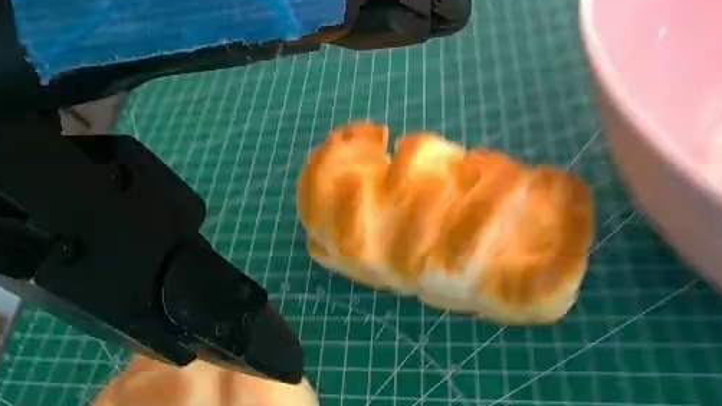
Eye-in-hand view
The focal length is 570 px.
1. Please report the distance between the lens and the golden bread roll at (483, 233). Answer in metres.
0.189 metres
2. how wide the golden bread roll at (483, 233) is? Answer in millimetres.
58 millimetres
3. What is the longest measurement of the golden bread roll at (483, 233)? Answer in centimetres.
10.7 centimetres
